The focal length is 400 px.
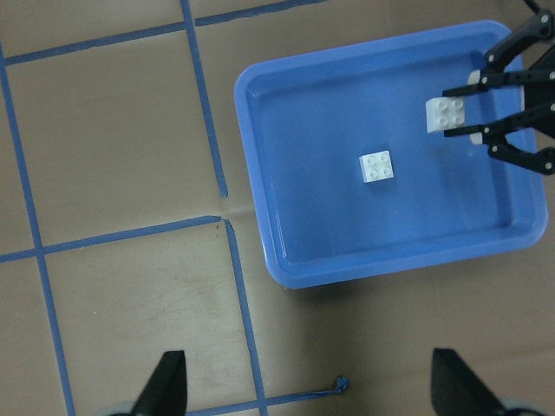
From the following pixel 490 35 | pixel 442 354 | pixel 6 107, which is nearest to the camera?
pixel 442 354

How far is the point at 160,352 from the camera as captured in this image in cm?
50.5

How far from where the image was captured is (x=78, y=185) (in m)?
0.50

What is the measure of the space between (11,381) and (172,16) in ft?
1.65

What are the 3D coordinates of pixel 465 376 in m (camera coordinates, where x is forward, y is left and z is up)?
(0.123, -0.057, -0.051)

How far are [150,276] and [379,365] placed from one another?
1.007 ft

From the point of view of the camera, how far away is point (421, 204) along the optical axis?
0.50 meters

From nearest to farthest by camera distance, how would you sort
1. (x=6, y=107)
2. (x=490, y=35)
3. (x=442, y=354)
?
(x=442, y=354), (x=490, y=35), (x=6, y=107)

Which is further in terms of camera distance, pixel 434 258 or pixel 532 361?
pixel 532 361

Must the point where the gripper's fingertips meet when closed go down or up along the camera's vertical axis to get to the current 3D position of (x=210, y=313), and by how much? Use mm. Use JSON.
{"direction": "down", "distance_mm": 72}

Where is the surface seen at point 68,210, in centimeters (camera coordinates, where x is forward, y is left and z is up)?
(50.2, 26.3, -0.1)

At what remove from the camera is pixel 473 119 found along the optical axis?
1.622ft

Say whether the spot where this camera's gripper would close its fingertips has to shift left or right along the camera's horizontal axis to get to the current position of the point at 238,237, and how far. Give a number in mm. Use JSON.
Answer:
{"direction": "left", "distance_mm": 63}

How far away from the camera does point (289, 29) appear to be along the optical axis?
1.624 ft

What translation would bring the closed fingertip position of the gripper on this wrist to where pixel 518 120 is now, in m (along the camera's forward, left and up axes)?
(0.193, -0.197, 0.136)

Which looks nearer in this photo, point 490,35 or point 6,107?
point 490,35

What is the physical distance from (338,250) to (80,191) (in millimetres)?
330

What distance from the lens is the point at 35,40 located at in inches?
19.59

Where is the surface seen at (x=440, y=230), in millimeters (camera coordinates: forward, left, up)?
(497, -199, -25)

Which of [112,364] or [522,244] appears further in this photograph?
[112,364]

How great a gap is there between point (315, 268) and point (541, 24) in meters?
0.33

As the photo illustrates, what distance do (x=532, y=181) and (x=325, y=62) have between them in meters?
0.28

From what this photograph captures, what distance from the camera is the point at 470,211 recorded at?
49.6 cm

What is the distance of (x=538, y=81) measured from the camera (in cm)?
33.6

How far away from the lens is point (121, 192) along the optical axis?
50.1 cm

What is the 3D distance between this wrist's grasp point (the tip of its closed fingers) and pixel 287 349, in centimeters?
36.3

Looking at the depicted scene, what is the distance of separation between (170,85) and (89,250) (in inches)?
9.01
